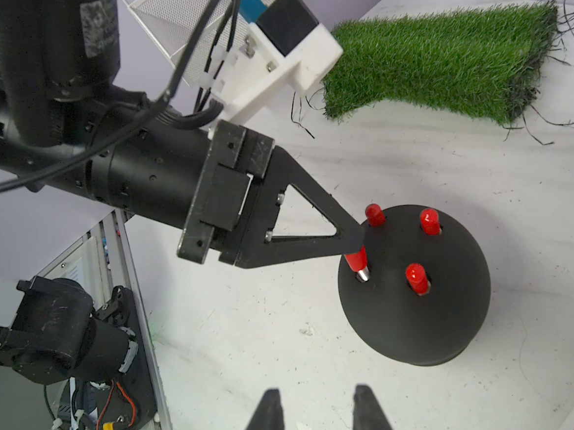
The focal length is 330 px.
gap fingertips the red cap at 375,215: 16.3 centimeters
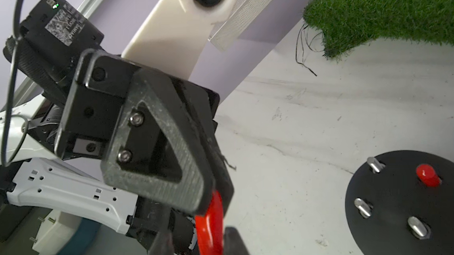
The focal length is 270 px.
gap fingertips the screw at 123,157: 7.1 centimeters
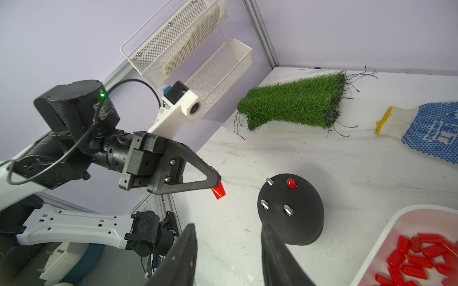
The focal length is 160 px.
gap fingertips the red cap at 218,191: 11.1 centimeters
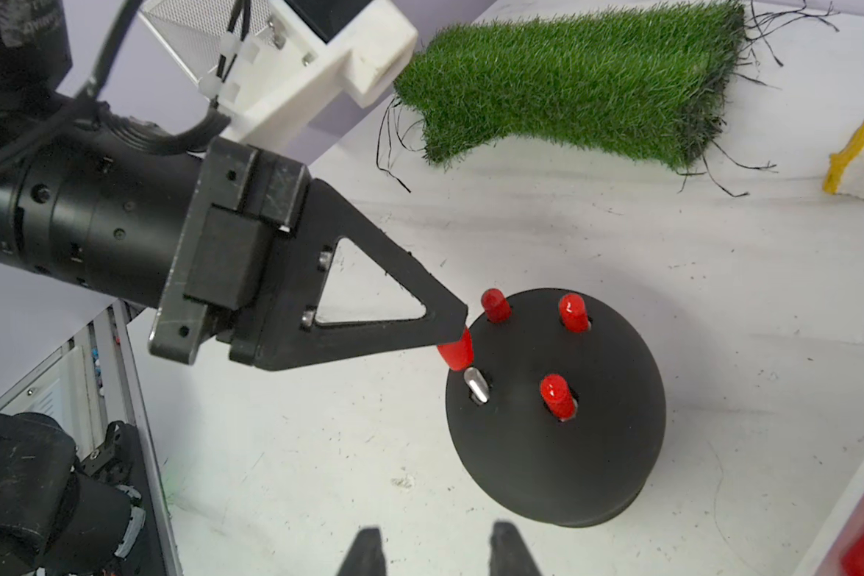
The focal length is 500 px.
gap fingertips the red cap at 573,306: 15.7 centimeters
